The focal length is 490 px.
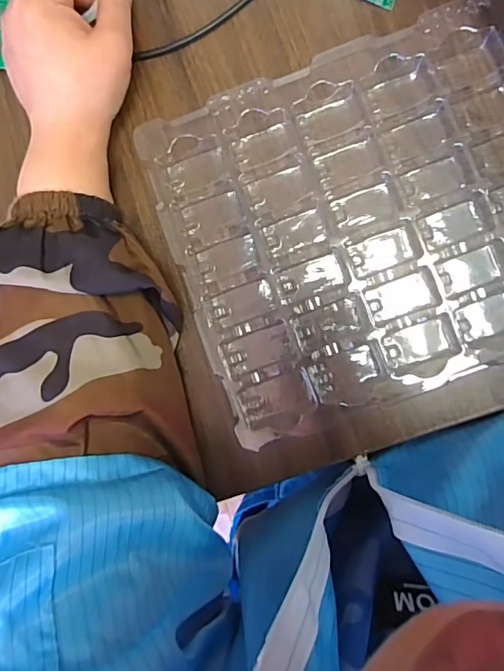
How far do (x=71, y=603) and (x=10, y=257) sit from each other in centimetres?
16.1

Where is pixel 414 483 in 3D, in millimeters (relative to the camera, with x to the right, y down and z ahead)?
(85, 74, 258)

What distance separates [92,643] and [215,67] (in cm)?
31.0

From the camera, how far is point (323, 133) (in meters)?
0.293

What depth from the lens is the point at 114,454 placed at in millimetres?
279

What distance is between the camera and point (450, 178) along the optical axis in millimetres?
281

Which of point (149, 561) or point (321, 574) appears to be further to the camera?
point (149, 561)

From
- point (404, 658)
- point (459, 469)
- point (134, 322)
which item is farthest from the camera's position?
point (134, 322)

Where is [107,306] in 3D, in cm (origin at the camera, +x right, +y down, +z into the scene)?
(-7.7, -1.9, 27.2)

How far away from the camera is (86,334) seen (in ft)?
0.869

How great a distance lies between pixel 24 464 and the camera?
26.0 centimetres

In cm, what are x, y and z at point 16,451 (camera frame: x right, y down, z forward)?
(-11.2, 5.3, 25.9)

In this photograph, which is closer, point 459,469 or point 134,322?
point 459,469

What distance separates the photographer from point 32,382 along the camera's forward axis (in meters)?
0.256

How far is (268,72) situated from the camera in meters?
0.294

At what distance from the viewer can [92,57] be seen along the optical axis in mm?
261

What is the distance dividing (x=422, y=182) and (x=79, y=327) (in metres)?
0.216

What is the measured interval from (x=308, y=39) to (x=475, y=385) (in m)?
0.243

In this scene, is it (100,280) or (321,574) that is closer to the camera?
(321,574)

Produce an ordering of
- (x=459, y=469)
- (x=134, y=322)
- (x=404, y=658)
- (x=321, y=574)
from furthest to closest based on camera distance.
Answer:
(x=134, y=322) → (x=459, y=469) → (x=321, y=574) → (x=404, y=658)

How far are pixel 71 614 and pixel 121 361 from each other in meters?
0.110

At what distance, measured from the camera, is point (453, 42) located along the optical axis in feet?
0.885

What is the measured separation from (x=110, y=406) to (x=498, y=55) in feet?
1.002
